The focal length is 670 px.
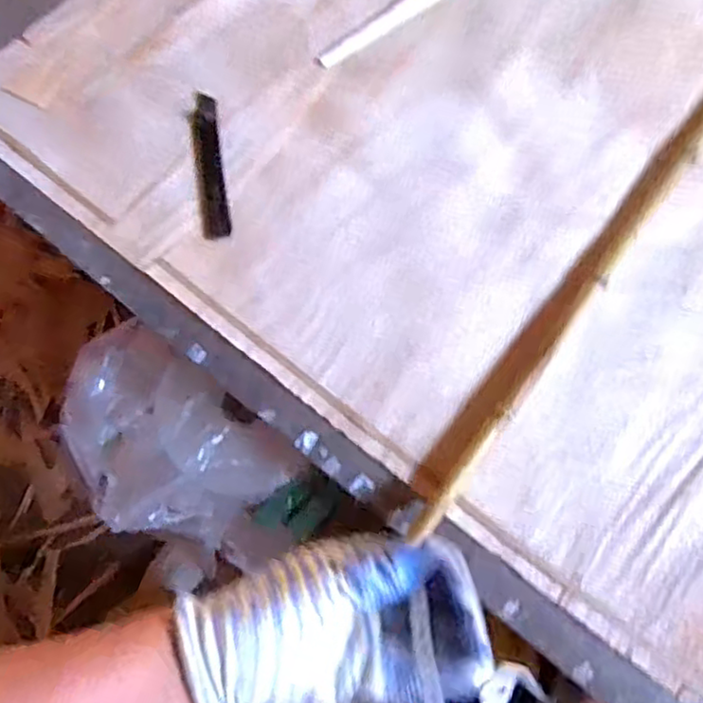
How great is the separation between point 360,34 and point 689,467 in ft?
1.664

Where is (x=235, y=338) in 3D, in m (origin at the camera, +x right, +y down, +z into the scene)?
(-0.101, -0.011, 0.572)

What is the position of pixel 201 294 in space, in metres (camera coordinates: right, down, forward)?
(-0.135, -0.051, 0.586)

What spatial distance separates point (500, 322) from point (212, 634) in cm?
35.8

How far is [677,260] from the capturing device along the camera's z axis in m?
0.609

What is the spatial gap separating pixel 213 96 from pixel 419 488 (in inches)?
16.53

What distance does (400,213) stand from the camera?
620 millimetres

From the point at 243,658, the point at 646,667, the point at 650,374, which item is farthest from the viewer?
the point at 650,374

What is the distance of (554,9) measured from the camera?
0.690 metres

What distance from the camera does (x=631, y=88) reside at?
2.204ft

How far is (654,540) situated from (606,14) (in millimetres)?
514

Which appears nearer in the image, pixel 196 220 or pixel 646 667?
pixel 646 667

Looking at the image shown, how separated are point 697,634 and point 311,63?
1.962 ft

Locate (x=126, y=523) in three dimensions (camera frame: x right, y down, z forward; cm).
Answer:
(-22.2, 16.9, 64.4)

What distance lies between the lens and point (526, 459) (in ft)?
1.789

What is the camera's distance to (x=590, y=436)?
0.557m

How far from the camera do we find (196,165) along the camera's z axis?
24.77 inches

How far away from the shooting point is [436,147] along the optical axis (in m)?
0.642

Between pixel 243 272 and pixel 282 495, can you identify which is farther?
pixel 282 495

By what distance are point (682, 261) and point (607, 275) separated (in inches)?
2.83

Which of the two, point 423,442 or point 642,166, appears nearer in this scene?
point 423,442

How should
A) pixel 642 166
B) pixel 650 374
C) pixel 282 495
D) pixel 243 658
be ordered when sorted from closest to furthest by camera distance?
pixel 243 658, pixel 650 374, pixel 642 166, pixel 282 495

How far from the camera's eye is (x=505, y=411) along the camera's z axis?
1.805 ft
